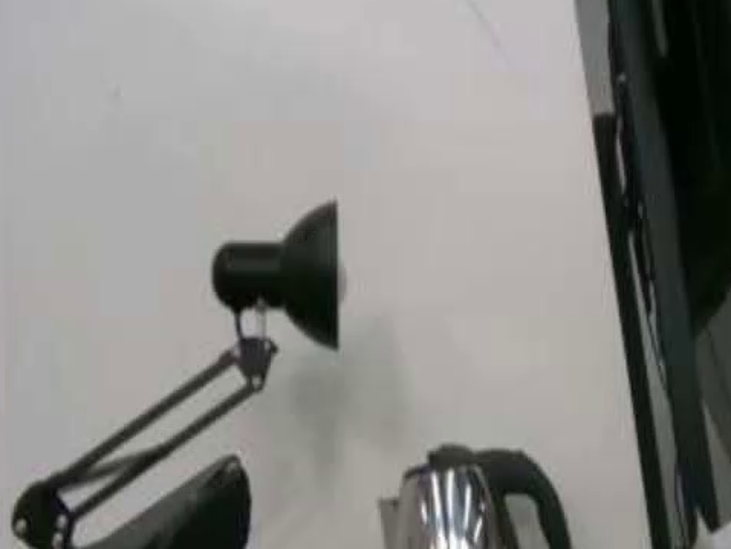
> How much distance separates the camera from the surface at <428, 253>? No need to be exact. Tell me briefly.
Approximately 97cm.
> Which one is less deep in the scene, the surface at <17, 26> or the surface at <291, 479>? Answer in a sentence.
That would be the surface at <291, 479>.
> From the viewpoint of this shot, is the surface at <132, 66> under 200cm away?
yep
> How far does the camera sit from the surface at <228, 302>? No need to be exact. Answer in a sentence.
It's 80cm away.
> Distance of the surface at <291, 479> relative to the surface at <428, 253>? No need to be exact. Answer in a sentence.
They're about 28cm apart.
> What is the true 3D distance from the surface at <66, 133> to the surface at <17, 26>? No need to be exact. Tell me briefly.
Roughly 16cm in a straight line.
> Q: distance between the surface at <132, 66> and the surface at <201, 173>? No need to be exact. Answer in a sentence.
That's roughly 17cm.
